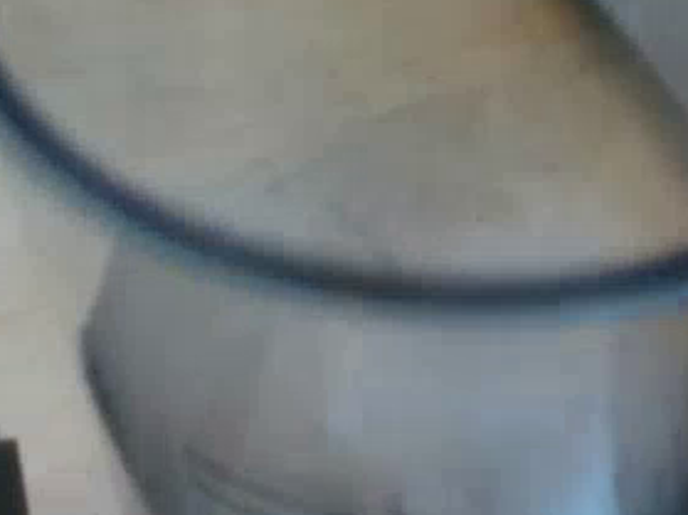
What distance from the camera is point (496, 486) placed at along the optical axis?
0.597 ft

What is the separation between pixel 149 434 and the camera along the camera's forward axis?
187mm

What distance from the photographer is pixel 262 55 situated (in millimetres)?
231

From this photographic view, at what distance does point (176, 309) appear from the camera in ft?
0.648

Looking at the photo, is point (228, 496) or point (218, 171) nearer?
point (228, 496)

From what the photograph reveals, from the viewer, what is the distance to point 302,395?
0.188 m

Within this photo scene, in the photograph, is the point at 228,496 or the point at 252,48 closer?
the point at 228,496

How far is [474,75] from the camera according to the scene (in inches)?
8.93

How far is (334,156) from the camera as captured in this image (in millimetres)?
218

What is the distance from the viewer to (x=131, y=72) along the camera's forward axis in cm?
22.8

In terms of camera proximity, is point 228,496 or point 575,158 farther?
point 575,158

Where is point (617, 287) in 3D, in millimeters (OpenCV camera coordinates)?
(37, 4, 200)

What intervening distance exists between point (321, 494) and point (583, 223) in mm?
57

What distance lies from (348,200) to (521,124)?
0.029 metres

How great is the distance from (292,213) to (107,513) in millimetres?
52

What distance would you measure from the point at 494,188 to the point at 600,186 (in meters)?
0.015

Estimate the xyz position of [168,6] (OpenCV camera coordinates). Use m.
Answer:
(-0.028, -0.040, 0.237)
